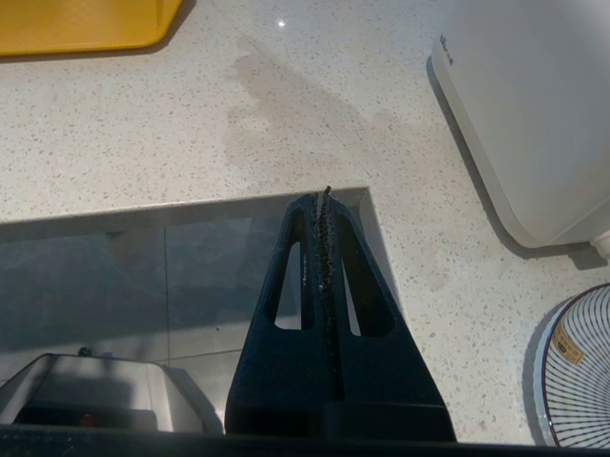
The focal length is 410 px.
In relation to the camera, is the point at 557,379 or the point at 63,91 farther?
the point at 63,91

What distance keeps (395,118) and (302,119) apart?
0.289ft

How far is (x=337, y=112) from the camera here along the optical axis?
1.265 ft

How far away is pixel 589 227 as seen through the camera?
292 mm

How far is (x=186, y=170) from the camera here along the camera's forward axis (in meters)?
0.338

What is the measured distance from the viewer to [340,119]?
1.254 feet

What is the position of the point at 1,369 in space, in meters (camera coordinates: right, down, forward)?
(-0.772, 0.360, 0.984)

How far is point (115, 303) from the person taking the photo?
109.3cm

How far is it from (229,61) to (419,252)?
0.253m

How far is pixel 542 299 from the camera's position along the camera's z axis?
333 mm

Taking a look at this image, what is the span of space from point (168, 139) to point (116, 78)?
3.48 inches

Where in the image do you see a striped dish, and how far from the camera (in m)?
[599,355], 0.311 m

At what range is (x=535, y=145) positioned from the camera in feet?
0.951

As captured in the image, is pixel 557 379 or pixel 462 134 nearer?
pixel 557 379

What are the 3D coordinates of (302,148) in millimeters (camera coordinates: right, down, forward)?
(-3, -71, 363)

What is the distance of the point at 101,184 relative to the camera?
12.68 inches

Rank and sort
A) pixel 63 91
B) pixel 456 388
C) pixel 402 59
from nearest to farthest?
pixel 456 388 < pixel 63 91 < pixel 402 59

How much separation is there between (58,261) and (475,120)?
115.8 cm
